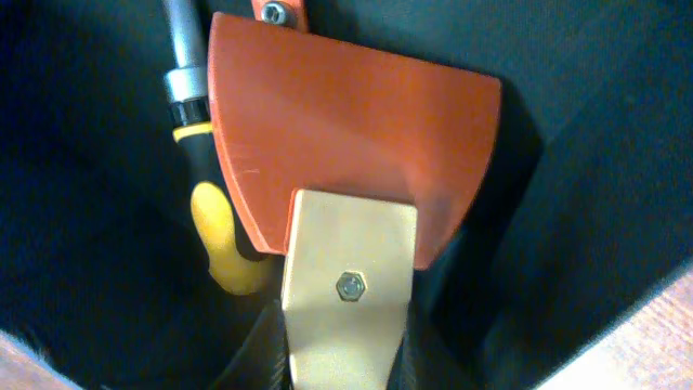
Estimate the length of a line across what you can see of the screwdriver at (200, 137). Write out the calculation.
Real size ≈ 10.0 cm
Opposite edges: (167, 22), (246, 294)
Size in pixels = sqrt((246 - 167)^2 + (294 - 22)^2) = 283 px
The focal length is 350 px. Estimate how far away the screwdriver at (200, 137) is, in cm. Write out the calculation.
Depth = focal length * real size / size in pixels = 350 * 10.0 / 283 = 12.4 cm
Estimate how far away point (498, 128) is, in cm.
13.3
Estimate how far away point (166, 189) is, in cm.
15.4
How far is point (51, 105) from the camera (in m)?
0.15
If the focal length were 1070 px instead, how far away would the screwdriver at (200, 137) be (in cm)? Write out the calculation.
Depth = focal length * real size / size in pixels = 1070 * 10.0 / 283 = 37.8 cm
